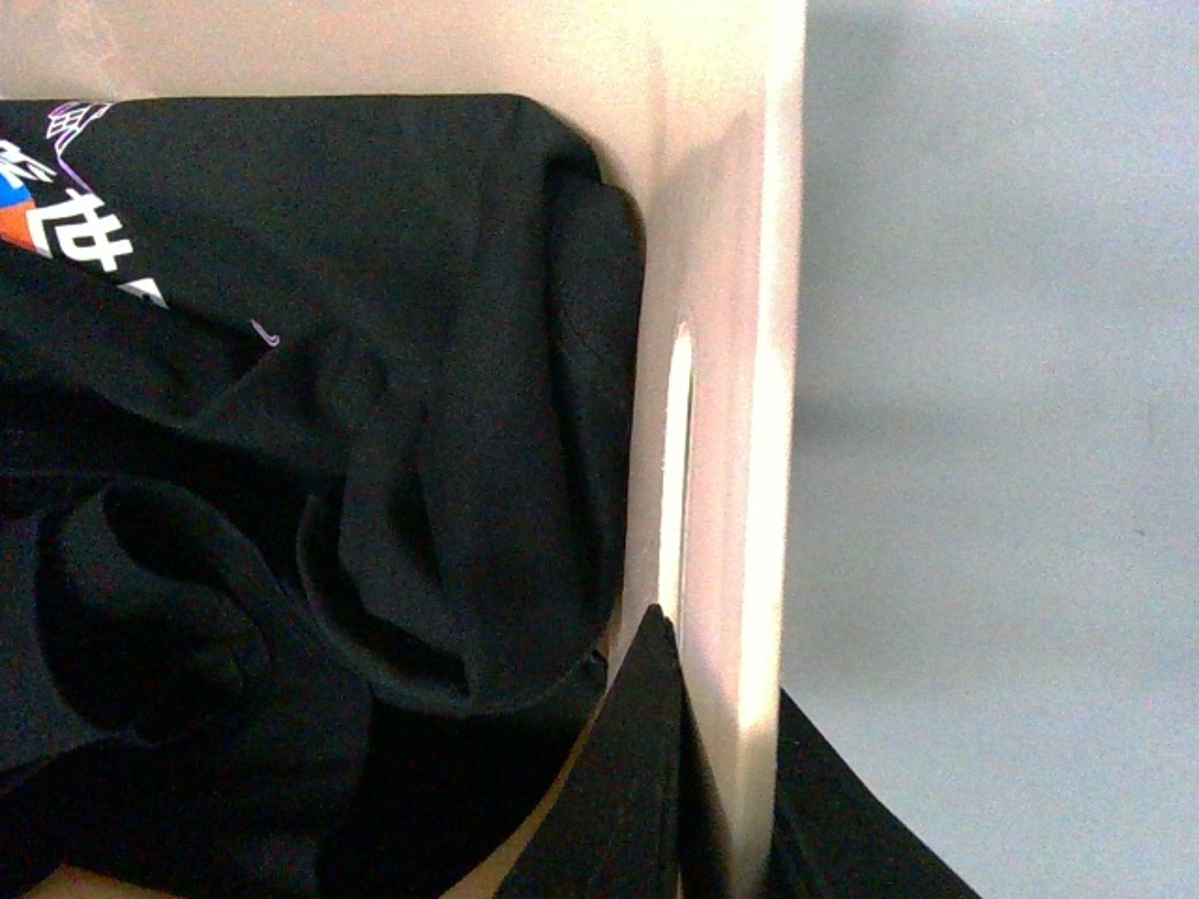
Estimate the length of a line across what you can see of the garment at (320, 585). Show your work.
Physical size ≈ 22.0 cm
Edge pixels: (320, 98), (320, 851)
Size in the image = 851 − 98 = 753 px
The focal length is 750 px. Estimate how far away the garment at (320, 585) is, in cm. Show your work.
Distance = focal length × physical size / size in the image = 750 × 22.0 / 753 = 21.9 cm
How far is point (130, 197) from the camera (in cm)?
21.9
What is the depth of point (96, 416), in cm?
24.6
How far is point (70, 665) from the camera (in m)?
0.21
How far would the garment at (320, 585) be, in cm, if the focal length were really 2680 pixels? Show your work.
Distance = focal length × physical size / size in the image = 2680 × 22.0 / 753 = 78.3 cm
